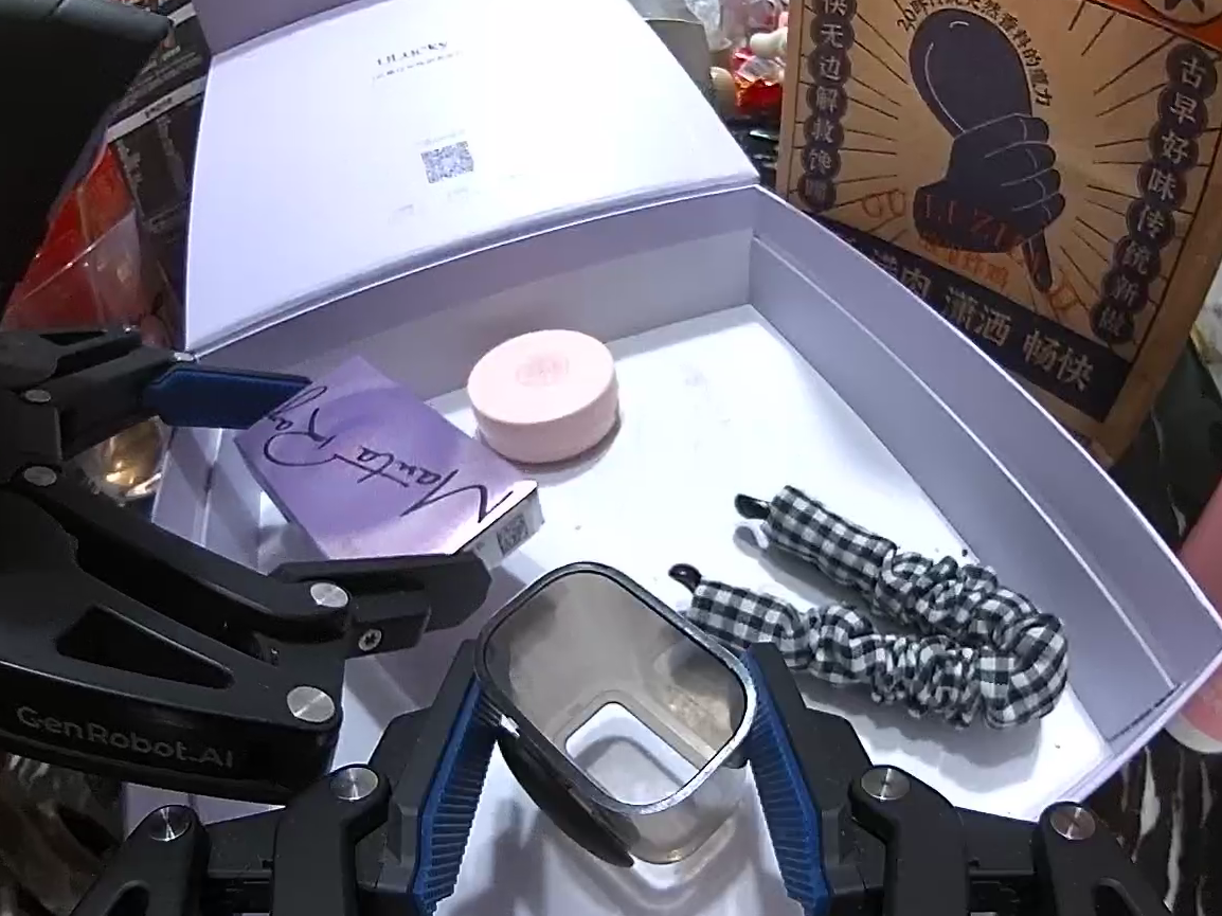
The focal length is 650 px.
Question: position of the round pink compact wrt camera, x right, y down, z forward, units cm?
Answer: [-2.5, -2.9, 20.6]

